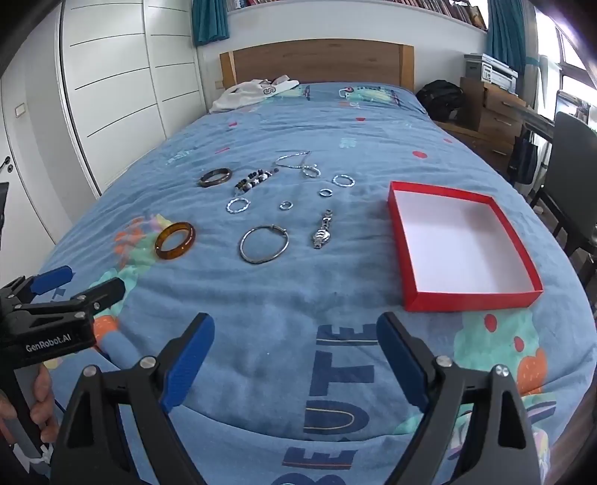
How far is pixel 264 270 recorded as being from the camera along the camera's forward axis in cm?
27.8

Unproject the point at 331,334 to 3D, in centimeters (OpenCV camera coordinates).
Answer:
(3.6, 8.2, 21.3)

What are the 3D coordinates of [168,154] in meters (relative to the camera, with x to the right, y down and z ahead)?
(-0.468, -0.356, 0.697)

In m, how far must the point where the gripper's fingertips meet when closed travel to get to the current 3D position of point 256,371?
0.110

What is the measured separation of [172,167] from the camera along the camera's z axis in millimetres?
572

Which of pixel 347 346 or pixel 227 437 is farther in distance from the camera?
pixel 347 346

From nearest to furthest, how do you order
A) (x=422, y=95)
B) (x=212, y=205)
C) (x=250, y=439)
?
(x=250, y=439), (x=212, y=205), (x=422, y=95)

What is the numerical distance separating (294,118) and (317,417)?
95.1cm

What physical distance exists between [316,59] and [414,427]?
2.017 m

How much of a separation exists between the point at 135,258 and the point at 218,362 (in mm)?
248

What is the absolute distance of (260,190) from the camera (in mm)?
407

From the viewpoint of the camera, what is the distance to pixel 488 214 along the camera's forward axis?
0.292m

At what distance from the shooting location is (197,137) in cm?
79.9

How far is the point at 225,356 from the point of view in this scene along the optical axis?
0.207 meters

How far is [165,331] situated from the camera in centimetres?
22.3

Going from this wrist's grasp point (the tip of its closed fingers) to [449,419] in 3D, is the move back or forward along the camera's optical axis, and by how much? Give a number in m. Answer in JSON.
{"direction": "back", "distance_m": 0.089}

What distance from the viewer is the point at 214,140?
2.320 ft

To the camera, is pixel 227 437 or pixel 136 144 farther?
pixel 136 144

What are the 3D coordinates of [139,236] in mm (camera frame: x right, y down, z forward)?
(-292, -27, 359)

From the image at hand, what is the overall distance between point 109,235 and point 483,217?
75.6cm

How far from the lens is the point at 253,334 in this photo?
0.723 feet

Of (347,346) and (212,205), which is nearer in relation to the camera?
(347,346)

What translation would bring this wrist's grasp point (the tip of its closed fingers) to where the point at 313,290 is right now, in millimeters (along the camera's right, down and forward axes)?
(20, 6, 120)

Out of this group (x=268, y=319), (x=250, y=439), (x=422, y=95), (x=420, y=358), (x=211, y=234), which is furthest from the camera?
(x=422, y=95)

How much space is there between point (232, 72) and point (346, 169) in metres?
1.802

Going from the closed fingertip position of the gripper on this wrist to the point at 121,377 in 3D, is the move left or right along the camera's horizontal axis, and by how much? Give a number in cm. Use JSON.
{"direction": "left", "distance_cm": 6.4}

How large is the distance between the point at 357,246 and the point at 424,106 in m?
1.639
